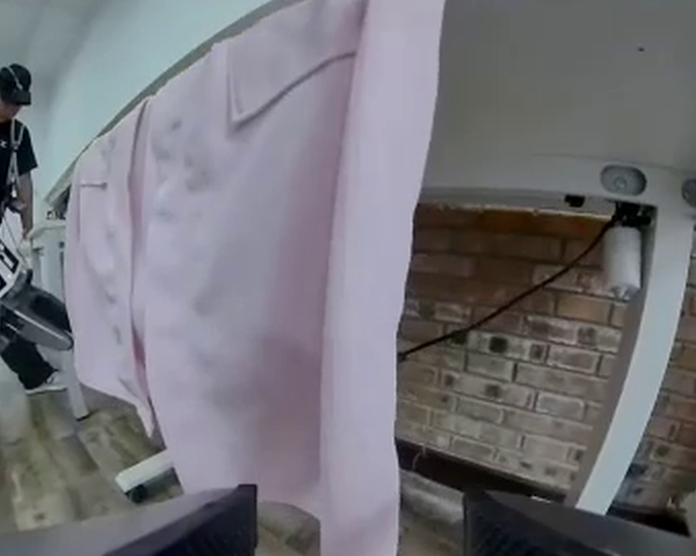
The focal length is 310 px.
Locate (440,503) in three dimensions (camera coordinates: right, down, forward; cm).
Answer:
(24.0, 56.6, 63.4)

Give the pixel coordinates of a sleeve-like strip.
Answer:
(356, 327)

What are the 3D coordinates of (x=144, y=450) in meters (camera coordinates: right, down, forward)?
(-0.646, 0.508, 0.765)

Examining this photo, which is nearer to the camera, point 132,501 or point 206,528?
point 206,528

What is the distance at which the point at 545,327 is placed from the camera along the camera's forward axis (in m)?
0.618

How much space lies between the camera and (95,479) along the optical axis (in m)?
0.605

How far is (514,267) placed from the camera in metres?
0.665

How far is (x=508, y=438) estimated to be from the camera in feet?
2.091

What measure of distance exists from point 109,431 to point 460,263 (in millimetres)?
1233

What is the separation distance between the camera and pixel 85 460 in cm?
66.6

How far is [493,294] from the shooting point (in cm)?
68.8

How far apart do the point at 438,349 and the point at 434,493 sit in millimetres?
390

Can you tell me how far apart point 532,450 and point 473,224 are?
570mm

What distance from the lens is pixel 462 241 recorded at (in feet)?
2.425

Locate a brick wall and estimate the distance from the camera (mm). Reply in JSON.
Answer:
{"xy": [510, 366], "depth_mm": 654}

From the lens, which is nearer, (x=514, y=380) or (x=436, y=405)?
(x=514, y=380)

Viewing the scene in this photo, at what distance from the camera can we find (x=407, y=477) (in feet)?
2.428

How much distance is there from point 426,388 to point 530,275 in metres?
0.386
